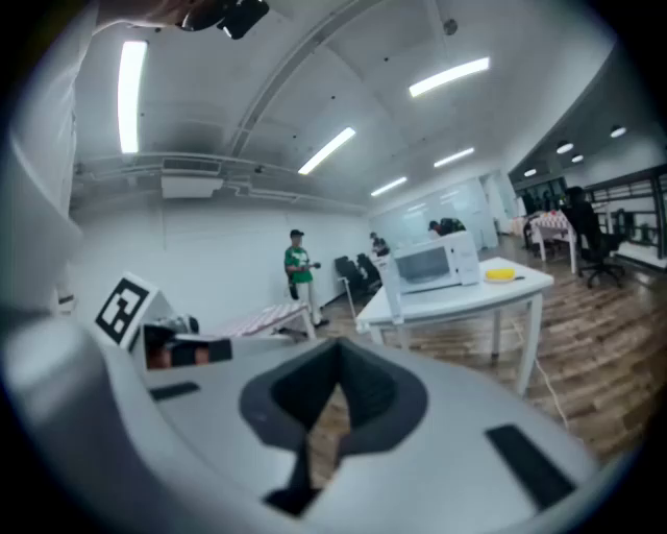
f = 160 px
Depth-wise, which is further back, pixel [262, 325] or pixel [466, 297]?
pixel [262, 325]
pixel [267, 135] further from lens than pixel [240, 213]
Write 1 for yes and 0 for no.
0
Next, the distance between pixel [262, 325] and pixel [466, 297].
4.4 feet
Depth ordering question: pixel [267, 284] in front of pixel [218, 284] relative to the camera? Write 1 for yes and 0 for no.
0
